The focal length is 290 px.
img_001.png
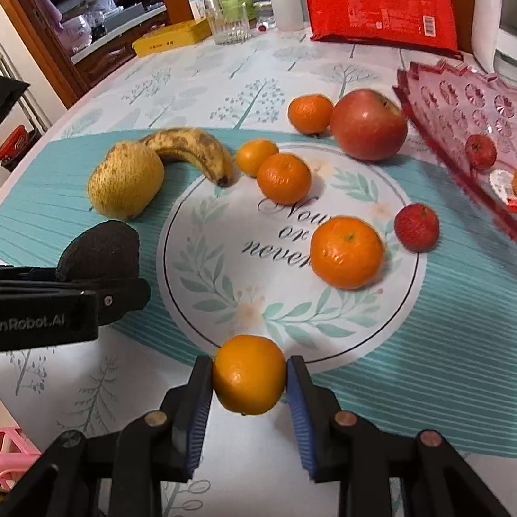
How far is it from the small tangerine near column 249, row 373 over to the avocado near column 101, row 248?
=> 12.0 cm
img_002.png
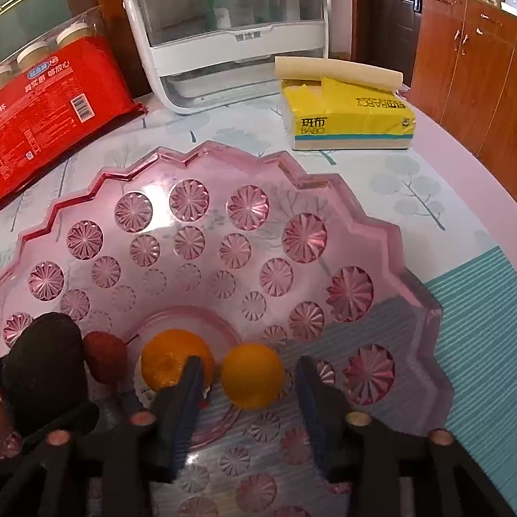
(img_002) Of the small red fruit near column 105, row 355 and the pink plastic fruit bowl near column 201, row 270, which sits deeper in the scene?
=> the pink plastic fruit bowl
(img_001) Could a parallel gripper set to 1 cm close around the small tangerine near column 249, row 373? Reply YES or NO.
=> NO
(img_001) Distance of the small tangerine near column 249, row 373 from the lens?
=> 10.3 cm
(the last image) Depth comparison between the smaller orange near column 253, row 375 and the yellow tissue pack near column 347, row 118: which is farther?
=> the yellow tissue pack
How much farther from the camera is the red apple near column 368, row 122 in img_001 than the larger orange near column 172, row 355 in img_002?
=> 3.9 cm
